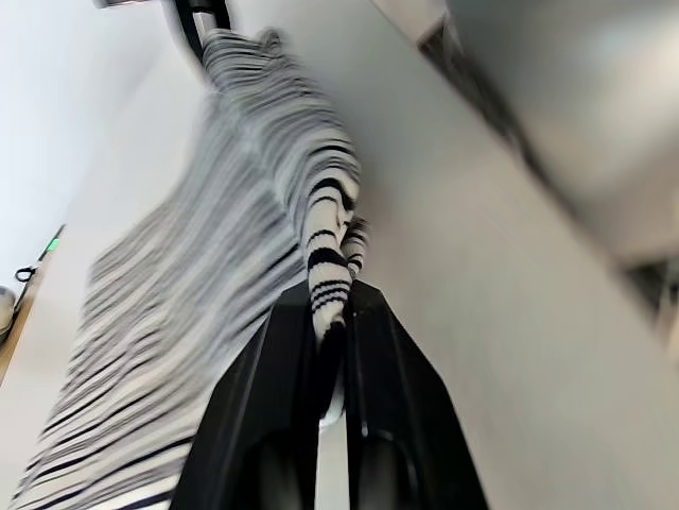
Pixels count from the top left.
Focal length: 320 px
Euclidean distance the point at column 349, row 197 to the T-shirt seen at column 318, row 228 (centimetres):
2.0
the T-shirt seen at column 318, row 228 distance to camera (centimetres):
8.6
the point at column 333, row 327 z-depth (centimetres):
6.7
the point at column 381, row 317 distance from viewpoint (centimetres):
6.7
